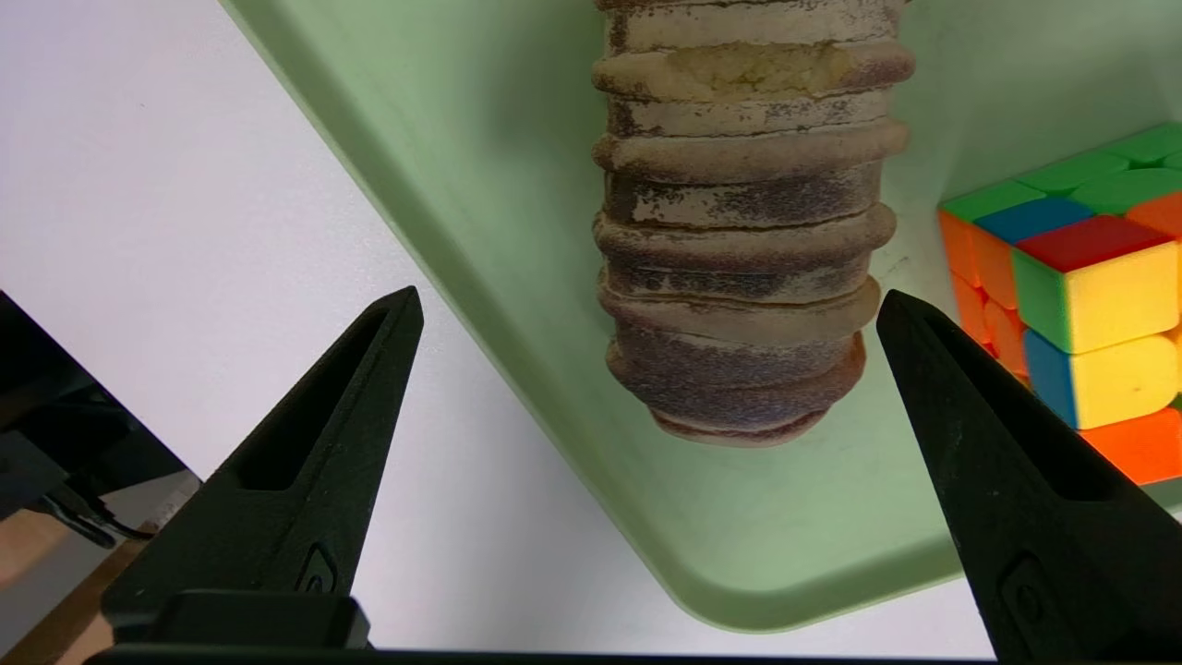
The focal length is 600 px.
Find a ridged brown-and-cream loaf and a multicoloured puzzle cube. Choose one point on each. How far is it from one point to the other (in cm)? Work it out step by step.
Ridged brown-and-cream loaf: pixel (744, 223), depth: about 12.2 cm
Multicoloured puzzle cube: pixel (1065, 236), depth: about 11.8 cm
Gap in the image plane: about 6.3 cm
Depth gap = 12.2 - 11.8 = 0.4 cm
Total distance = sqrt(gap in the image plane^2 + depth gap^2) = sqrt(6.3^2 + 0.4^2) = 6.3 cm
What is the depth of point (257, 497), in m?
0.071
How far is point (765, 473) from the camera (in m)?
0.200
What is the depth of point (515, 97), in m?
0.156
